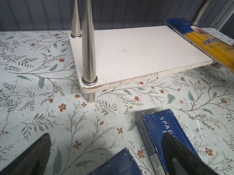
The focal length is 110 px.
**The wide box at [119, 165]: how far in front of the fingers, along the direction the hand points?**
0.010 meters

**Operator question: is the wide box at [119, 165] to the gripper's left in this view?
A. Yes B. No**
B. No

